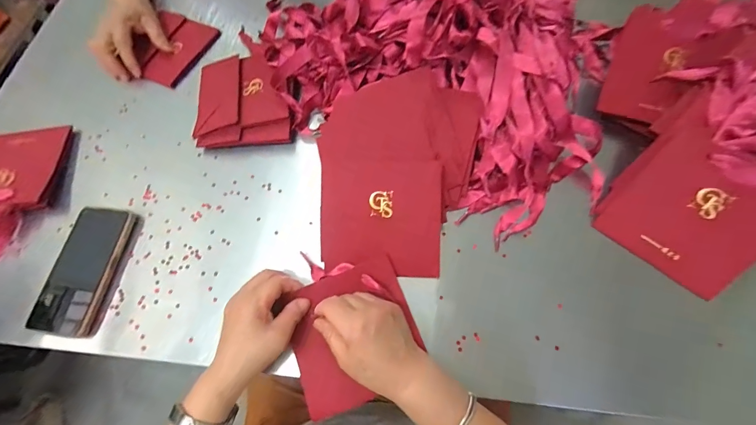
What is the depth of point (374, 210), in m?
0.381
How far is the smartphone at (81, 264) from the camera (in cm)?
41.1
